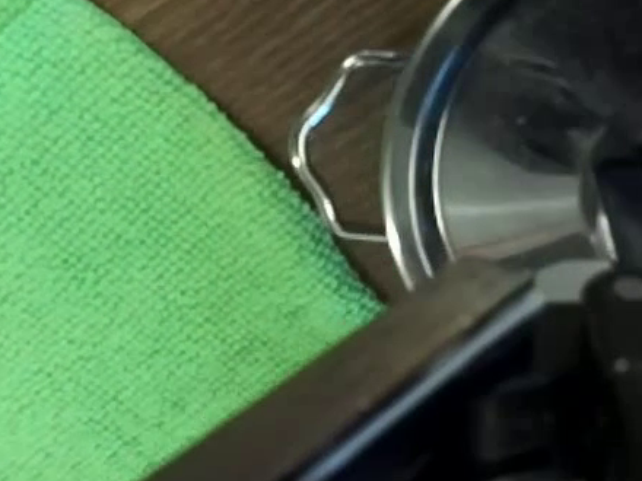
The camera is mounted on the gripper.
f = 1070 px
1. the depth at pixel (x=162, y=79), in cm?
20.8 cm
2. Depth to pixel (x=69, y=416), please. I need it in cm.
24.8 cm
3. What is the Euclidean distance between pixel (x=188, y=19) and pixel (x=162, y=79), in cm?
1.2 cm
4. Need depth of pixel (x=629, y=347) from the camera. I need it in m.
0.110 m
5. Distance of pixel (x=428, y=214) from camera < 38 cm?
Yes
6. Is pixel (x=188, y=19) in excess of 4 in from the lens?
Yes
